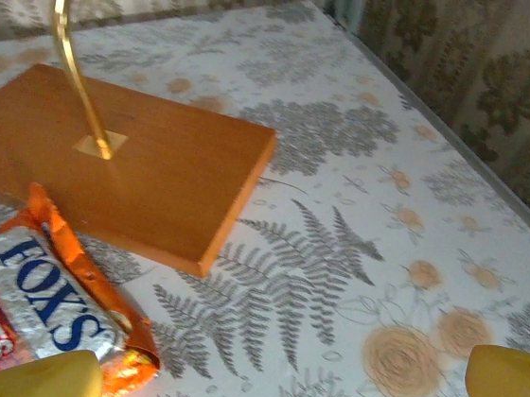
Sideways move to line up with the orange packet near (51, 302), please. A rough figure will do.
Left 108 mm
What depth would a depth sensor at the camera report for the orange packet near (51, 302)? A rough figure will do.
172 mm
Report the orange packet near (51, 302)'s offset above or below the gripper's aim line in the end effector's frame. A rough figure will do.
Down 33 mm
